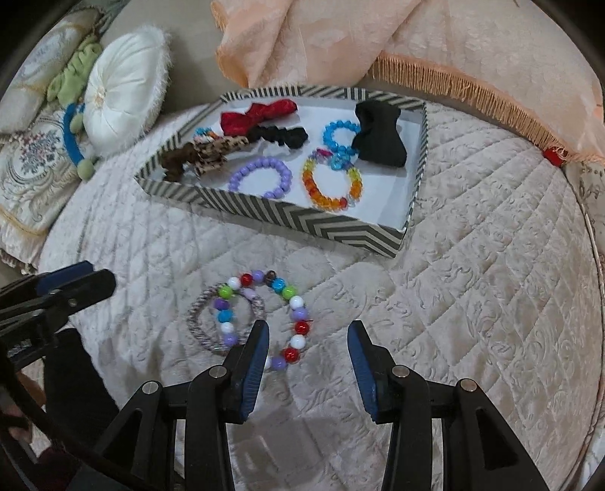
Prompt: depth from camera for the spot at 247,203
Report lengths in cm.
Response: Its depth is about 17.7 cm.

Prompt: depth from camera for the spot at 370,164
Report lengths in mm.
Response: It's about 210 mm away.

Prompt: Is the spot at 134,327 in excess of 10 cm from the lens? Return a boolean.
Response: true

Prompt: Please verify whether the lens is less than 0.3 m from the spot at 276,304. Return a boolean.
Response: true

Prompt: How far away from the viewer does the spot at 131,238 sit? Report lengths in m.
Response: Depth: 0.227 m.

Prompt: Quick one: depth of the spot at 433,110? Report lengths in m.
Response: Approximately 0.261 m.

